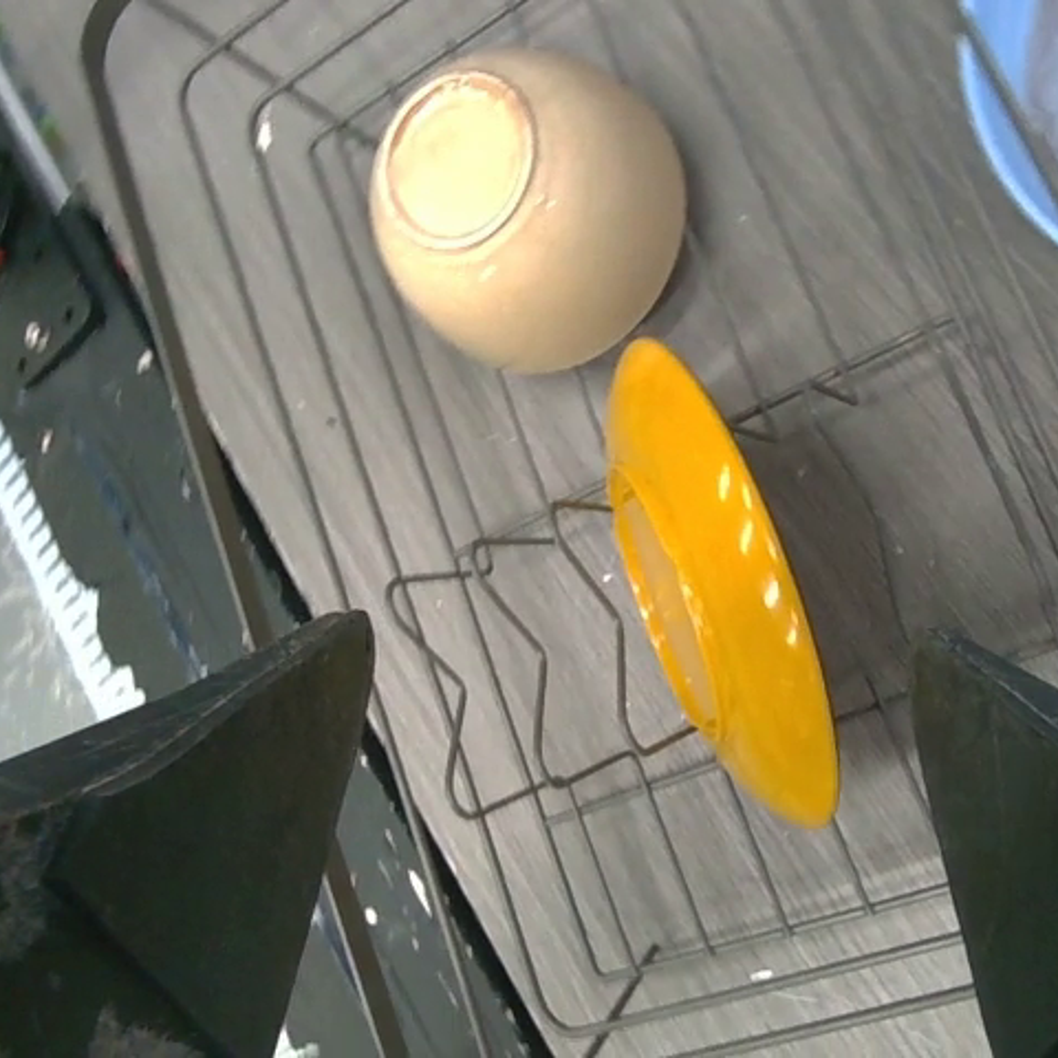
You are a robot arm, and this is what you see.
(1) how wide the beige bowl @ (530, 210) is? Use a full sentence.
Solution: The estimated width of the beige bowl @ (530, 210) is 0.106 m.
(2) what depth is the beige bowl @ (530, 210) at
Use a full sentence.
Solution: From the viewpoint of this photo, the beige bowl @ (530, 210) is 0.299 m away.
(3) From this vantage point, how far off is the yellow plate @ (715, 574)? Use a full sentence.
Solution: The distance from the camera to the yellow plate @ (715, 574) is 0.230 m.
